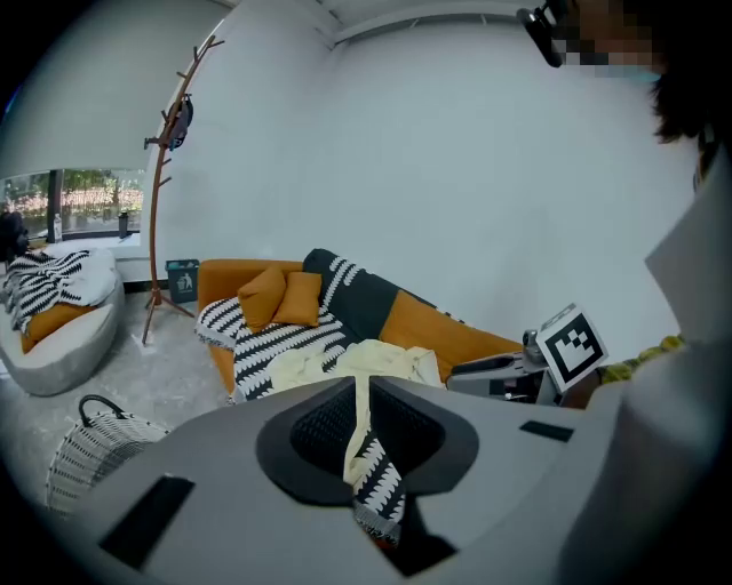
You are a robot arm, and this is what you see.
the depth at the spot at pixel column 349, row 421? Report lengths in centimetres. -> 8.8
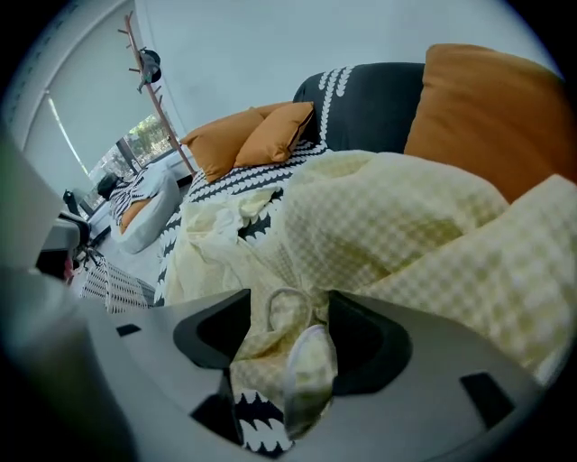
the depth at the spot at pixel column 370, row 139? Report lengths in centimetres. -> 25.1
